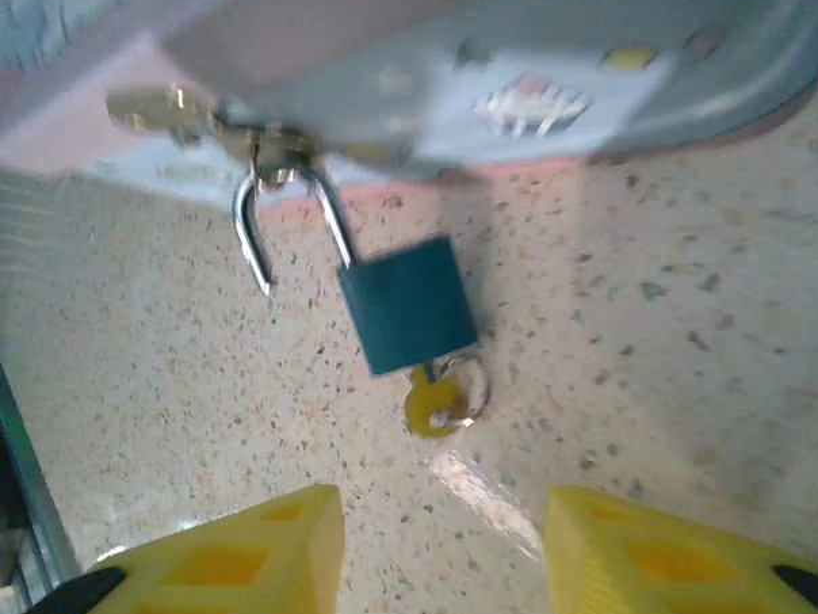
1. If a conveyor moved the silvery shackle at (291, 209) sideways until it reached the gripper, would it carry the silvery shackle at (291, 209) left or right in the camera image?
right
2. A graduated filter darkens the photo progressively toward its top edge. Which of the padlock at (405, 305) or the silvery shackle at (291, 209) gets darkened more?
the silvery shackle
3. Suppose the padlock at (405, 305) and the silvery shackle at (291, 209) traded spots. Would the padlock at (405, 305) then be farther from the camera than the silvery shackle at (291, 209)?
yes
4. Suppose a gust pushed the silvery shackle at (291, 209) leftward in the camera's view. Would that bring it nearer to the key at (434, 405) side to side?
no
5. Would the silvery shackle at (291, 209) need a longer hook than the padlock at (405, 305) to pull it in to the camera?
yes
